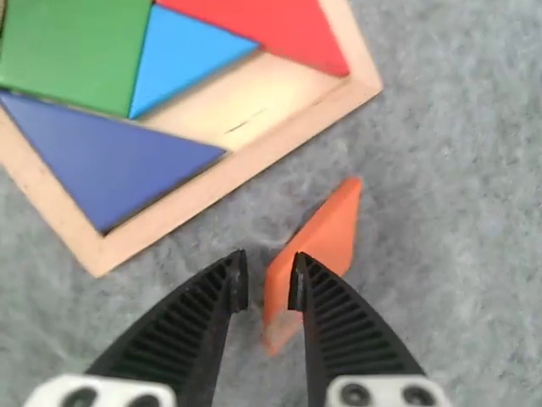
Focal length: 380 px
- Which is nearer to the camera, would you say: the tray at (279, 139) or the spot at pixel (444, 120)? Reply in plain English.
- The nearer one is the tray at (279, 139).
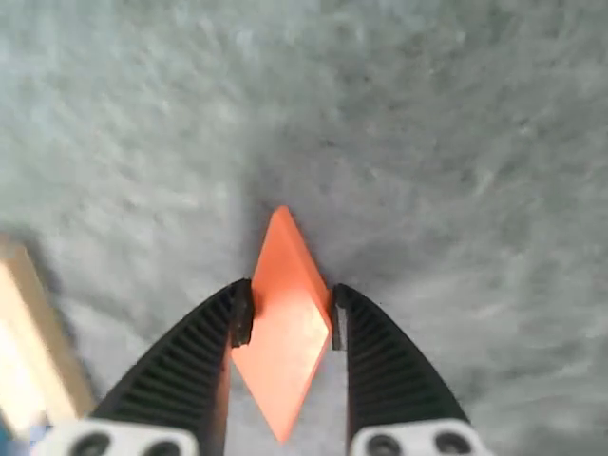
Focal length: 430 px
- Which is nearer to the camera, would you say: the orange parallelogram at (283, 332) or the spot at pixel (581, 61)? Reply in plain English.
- The nearer one is the spot at pixel (581, 61).
